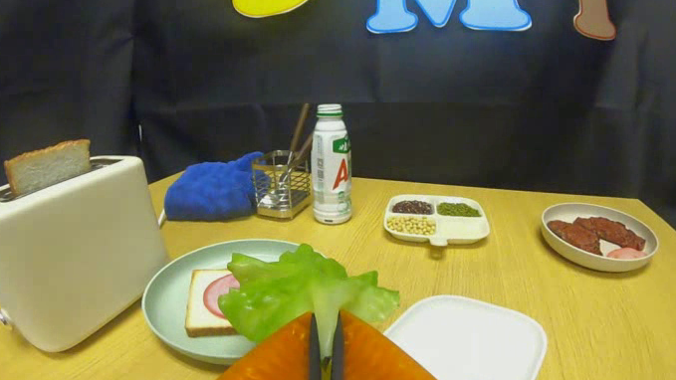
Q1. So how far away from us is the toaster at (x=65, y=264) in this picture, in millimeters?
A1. 206

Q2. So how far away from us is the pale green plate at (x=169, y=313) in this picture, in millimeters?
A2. 272

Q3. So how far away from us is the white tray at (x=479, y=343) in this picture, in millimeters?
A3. 240

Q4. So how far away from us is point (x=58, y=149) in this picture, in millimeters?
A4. 239

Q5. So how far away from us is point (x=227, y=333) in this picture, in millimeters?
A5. 253

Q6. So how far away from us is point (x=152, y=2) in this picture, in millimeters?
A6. 775

